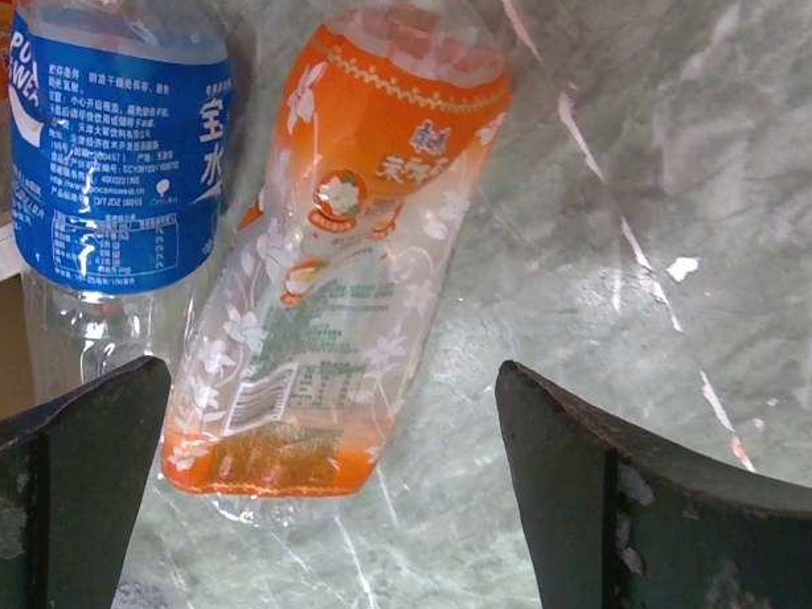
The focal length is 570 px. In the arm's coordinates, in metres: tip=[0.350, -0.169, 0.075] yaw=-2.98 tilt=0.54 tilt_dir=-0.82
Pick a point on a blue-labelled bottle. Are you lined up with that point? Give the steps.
Blue-labelled bottle: at (118, 77)
Going straight down, the gripper lands at: (366, 317)
Offset right in the image ~ -0.058 m
Offset up in the image ~ 0.069 m
Image right, in the arm's axes = (cos(yaw), sin(yaw)) = (cos(-2.98), sin(-2.98)) = (-0.987, -0.161)
Image up, in the arm's axes = (-sin(yaw), cos(yaw)) = (0.161, -0.987)
Move = offset right * image right + offset up * image up = -0.058 * (-0.987, -0.161) + 0.069 * (0.161, -0.987) = (0.068, -0.059) m
New position = tip + move = (0.350, -0.169) + (0.068, -0.059) = (0.418, -0.228) m
Distance to move = sqrt(0.068**2 + (-0.059)**2) = 0.090 m
Lined up (within 0.02 m)? 0.090 >= 0.02, so no
